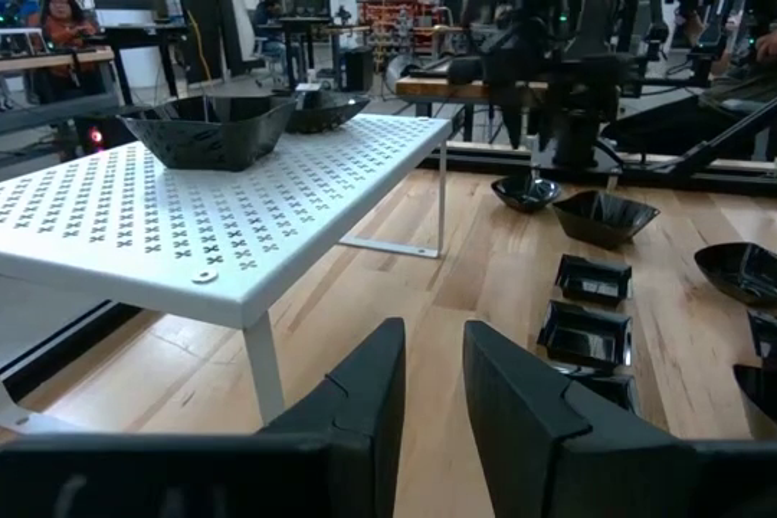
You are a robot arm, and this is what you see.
Seen from the camera, the offset of the square plate @ (x=584, y=337) from the glossy black plate @ (x=757, y=275) is 18.0 cm left, 4.6 cm down and 5.9 cm back.
To line up with the gripper, the white perforated stand @ (x=187, y=243) must be moved to the right in this image.
Against the square plate @ (x=584, y=337), in depth from the camera, the white perforated stand @ (x=187, y=243) is closer.
In image terms, the vertical direction the white perforated stand @ (x=187, y=243) must move to reach the square plate @ (x=584, y=337) is down.
